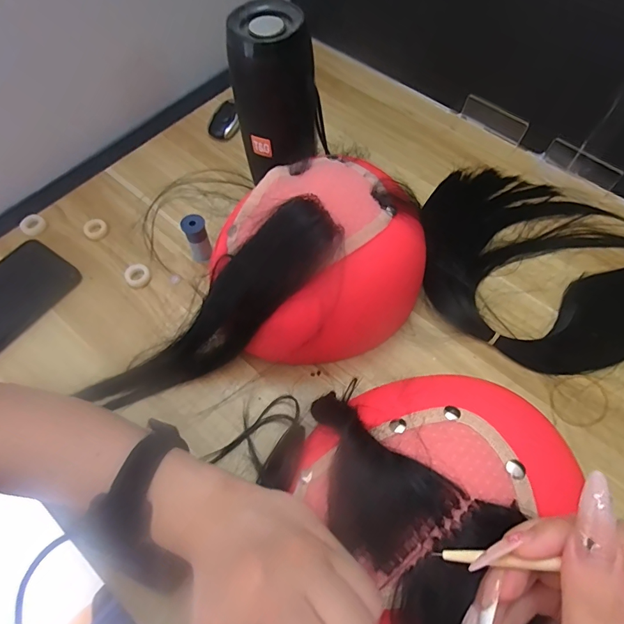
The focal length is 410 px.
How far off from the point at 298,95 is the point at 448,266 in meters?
0.213

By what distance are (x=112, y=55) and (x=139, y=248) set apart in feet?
0.615

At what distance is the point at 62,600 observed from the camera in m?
0.546

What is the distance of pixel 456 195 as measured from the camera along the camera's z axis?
464 mm

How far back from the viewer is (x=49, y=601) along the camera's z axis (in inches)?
20.99

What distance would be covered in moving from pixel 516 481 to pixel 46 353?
385 mm

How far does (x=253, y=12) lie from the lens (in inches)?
12.21

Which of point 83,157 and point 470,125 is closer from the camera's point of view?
point 83,157

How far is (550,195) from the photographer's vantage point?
464 millimetres

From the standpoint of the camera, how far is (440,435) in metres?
0.228

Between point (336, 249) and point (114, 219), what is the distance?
28.0cm

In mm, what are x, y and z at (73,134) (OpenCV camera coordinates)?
(-248, -184, 426)

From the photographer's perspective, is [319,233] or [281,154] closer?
[319,233]

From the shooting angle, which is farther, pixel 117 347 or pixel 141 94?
pixel 141 94

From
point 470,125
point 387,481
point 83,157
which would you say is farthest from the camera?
point 470,125

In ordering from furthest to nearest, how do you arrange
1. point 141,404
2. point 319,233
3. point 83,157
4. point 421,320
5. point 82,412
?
point 83,157 → point 421,320 → point 141,404 → point 82,412 → point 319,233

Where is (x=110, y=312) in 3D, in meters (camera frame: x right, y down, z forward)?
(-0.191, 0.000, 0.391)

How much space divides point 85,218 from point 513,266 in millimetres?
456

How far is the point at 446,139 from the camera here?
0.501 metres

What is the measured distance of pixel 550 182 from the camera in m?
0.471

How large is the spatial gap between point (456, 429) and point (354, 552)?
0.084 m

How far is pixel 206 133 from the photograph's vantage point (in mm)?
493

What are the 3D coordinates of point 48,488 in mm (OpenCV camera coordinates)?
(-179, 120, 283)
